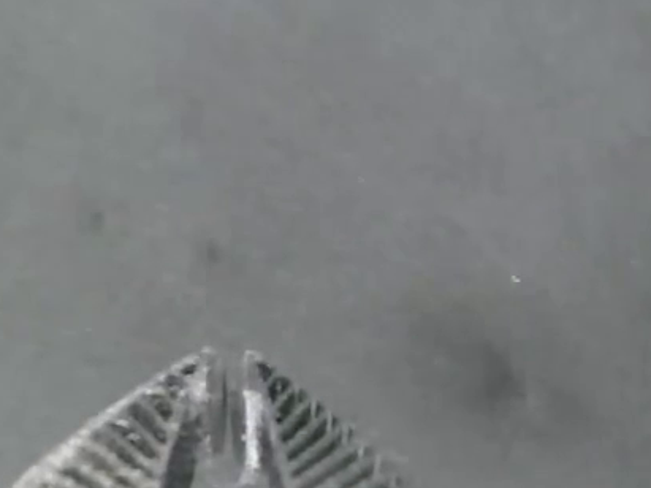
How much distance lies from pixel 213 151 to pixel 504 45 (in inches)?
3.34

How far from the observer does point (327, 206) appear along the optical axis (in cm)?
19.9

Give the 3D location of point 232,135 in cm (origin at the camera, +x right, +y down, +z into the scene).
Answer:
(-2.5, -2.9, 19.5)

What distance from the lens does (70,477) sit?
0.091m

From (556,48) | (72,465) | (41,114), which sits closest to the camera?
(72,465)

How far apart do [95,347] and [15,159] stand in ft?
0.179

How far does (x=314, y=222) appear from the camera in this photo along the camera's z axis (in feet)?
0.653

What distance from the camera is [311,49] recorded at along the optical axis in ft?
0.645

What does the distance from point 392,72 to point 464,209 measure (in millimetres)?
43

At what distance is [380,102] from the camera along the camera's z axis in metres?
0.200

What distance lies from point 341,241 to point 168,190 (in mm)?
49

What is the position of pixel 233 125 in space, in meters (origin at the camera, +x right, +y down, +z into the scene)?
(-0.025, -0.032, 0.195)

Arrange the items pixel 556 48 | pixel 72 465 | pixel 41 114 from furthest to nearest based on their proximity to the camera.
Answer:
pixel 556 48 > pixel 41 114 > pixel 72 465

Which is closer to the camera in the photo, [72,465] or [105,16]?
[72,465]

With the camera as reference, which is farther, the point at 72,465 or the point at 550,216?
the point at 550,216

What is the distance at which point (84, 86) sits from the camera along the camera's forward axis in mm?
188

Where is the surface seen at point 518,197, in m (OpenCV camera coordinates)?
(0.054, -0.013, 0.207)

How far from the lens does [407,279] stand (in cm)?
20.4

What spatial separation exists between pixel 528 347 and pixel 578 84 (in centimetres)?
7.5

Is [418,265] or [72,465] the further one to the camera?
[418,265]

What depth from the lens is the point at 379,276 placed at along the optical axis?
7.97 inches

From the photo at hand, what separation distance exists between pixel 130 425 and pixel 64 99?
0.375ft

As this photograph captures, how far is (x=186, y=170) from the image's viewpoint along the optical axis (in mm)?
193
